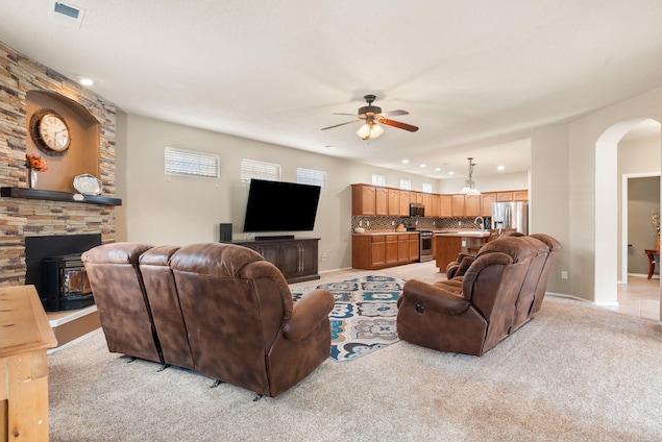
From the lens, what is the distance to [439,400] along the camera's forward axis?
87.5 inches

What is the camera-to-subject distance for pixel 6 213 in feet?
10.0

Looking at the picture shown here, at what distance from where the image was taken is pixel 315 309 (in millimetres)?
2432

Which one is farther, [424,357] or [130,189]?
[130,189]

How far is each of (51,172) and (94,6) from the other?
2.29 meters

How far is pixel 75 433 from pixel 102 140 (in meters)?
3.63

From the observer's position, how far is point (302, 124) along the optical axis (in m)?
5.23

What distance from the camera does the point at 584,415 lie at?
2059mm

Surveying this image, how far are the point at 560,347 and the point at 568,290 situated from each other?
2.56 metres

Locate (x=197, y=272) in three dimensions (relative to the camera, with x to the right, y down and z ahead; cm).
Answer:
(-87, 34, 212)

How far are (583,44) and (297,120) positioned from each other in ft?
11.4

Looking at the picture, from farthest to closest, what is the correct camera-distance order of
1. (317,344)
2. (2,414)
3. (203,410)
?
(317,344)
(203,410)
(2,414)

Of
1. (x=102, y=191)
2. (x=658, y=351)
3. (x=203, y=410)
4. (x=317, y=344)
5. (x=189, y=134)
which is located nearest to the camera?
(x=203, y=410)

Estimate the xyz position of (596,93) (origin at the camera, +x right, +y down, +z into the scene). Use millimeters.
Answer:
(3216, -1544, 3962)

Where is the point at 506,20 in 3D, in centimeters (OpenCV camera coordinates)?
(134, -154, 251)

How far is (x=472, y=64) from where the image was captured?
3.22 metres

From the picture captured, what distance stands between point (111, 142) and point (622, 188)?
8704 mm

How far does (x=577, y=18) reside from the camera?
2.49 m

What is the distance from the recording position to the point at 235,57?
3.14 m

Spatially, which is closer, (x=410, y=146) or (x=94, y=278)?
(x=94, y=278)

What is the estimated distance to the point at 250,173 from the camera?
622 cm

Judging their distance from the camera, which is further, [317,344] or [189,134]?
[189,134]

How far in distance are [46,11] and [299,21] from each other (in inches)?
75.0
